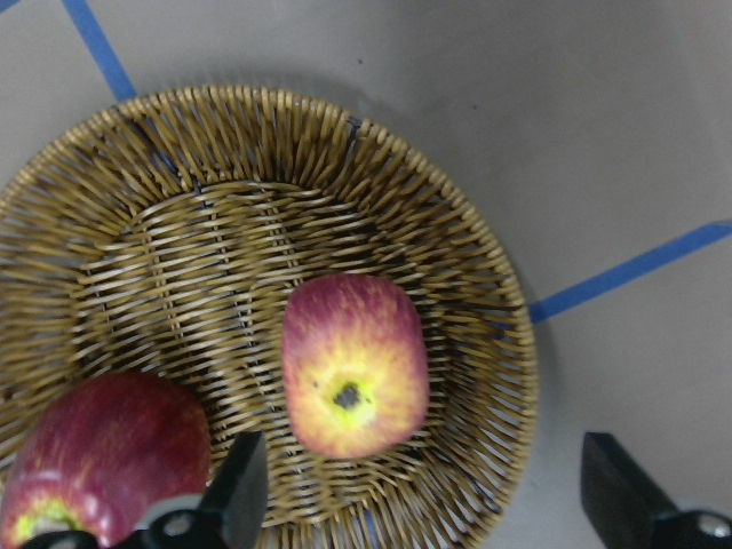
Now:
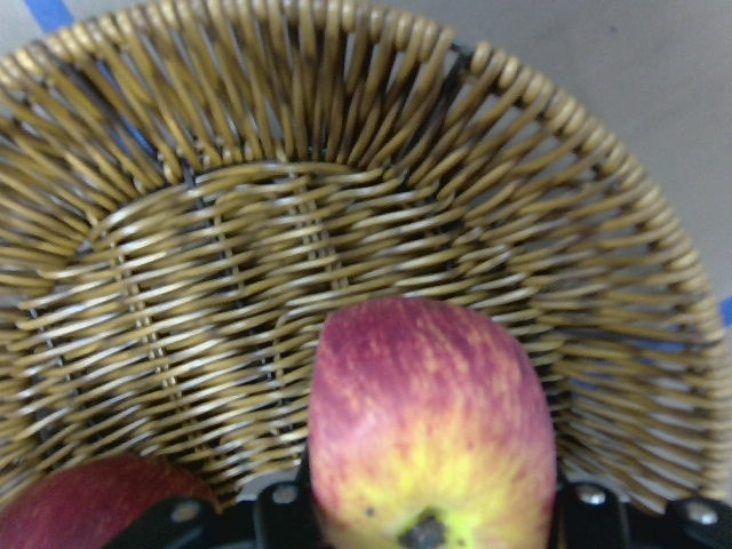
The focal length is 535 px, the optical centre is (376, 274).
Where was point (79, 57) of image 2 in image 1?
[136, 116]
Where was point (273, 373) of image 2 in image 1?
[246, 323]
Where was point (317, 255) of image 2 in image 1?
[278, 243]
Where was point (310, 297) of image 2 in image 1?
[273, 272]
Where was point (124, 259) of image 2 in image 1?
[151, 239]
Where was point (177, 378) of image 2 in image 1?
[181, 323]
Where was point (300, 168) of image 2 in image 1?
[268, 186]
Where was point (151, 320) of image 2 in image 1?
[166, 282]
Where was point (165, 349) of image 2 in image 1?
[174, 302]
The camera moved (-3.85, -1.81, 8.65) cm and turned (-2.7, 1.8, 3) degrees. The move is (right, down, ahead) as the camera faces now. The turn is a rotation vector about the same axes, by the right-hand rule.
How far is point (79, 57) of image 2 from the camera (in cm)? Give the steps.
In image 1: (136, 116)
Lens distortion: small
Without the rotation = (136, 116) rotated by (2.7, -1.8, -3) degrees = (103, 99)
Parallax in y = 99 - 57 = 42 px
Pixels from centre = 99 - 274 = -175 px
Depth = (focal length * move down - pixels from centre * move ahead) / parallax = (535 * (-1.81) - (-175) * 8.65) / 42 = (-968.35 - (-1513.75)) / 42 = 545.4 / 42 = 13.0 cm
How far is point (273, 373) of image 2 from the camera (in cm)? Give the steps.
In image 1: (246, 323)
Lens distortion: small
Without the rotation = (246, 323) rotated by (2.7, -1.8, -3) degrees = (231, 305)
Parallax in y = 305 - 373 = -68 px
Pixels from centre = 305 - 274 = 31 px
Depth = (focal length * move down - pixels from centre * move ahead) / parallax = (535 * (-1.81) - 31 * 8.65) / (-68) = (-968.35 - 268.15) / (-68) = -1236.5 / (-68) = 18.2 cm
